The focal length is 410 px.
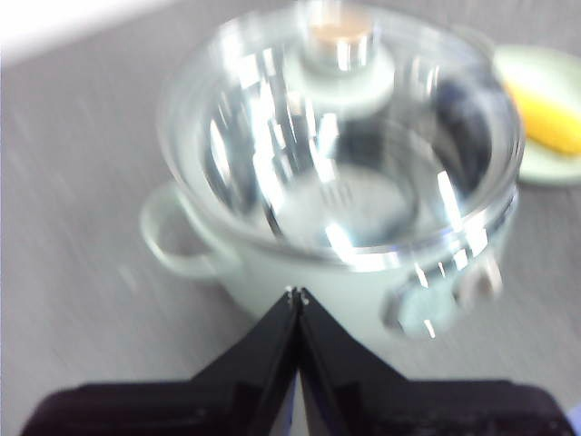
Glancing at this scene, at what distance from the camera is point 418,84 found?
32.2 centimetres

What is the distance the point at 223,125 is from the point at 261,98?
4.4 centimetres

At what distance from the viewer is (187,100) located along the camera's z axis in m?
0.316

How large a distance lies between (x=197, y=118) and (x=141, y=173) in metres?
0.207

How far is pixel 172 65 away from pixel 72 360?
433 mm

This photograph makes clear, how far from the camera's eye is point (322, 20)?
25.7 centimetres

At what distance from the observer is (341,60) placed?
0.240 m

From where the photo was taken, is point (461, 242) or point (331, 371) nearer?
point (331, 371)

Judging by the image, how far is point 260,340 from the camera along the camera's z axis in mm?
95

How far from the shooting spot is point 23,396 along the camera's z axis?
0.344 metres

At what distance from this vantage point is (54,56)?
667mm

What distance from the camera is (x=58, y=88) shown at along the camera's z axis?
2.021 ft

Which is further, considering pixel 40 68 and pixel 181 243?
pixel 40 68

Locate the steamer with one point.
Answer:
(300, 282)

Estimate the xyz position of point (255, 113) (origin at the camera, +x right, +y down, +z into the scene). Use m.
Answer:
(-0.036, -0.091, 0.356)

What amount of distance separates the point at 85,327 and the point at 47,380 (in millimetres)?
50

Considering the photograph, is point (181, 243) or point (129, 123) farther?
point (129, 123)

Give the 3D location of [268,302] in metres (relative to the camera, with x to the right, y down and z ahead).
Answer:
(-0.022, 0.064, 0.309)
